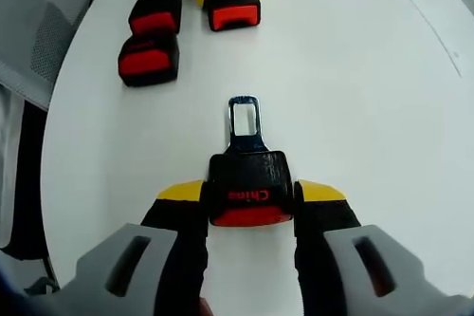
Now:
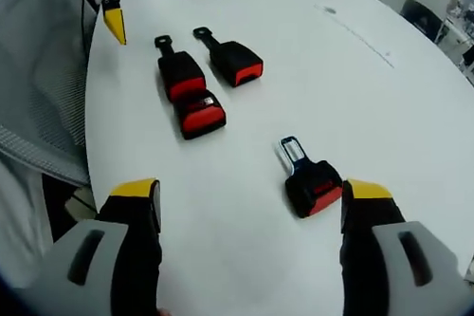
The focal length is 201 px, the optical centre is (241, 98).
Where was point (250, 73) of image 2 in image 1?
[239, 17]
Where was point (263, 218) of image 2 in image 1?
hidden
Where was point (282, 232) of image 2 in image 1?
hidden
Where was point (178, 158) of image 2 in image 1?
[114, 102]
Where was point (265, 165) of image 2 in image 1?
[200, 147]
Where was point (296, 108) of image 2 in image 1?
[293, 79]
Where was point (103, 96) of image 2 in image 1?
[90, 27]
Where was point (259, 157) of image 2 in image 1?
[198, 132]
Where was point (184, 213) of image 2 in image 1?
[93, 164]
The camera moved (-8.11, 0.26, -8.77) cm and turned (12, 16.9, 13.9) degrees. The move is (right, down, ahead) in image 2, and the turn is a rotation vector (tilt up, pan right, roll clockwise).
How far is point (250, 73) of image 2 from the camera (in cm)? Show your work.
In image 1: (239, 17)
Lens distortion: too large to triangulate
Depth by eye: about 27.4 cm
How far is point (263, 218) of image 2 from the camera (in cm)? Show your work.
In image 1: hidden, so can't triangulate
Depth by eye: about 16.6 cm
